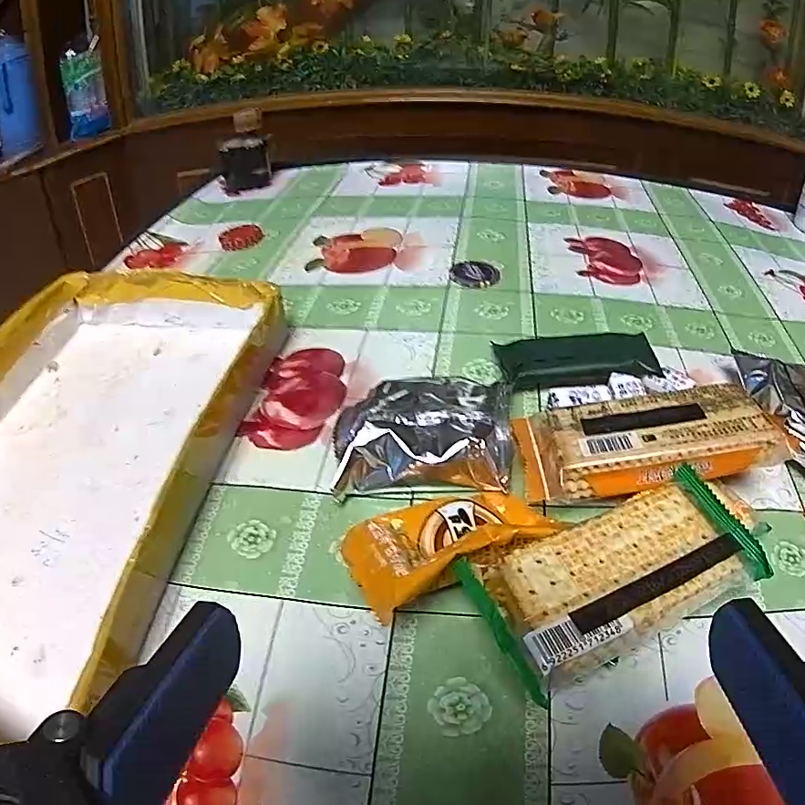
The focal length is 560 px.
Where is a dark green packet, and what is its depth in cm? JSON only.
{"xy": [533, 364], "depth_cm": 30.5}
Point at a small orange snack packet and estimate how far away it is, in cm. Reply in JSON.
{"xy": [401, 552], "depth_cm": 20.2}
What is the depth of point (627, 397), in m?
0.267
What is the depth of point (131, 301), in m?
0.328
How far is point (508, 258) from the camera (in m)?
0.429
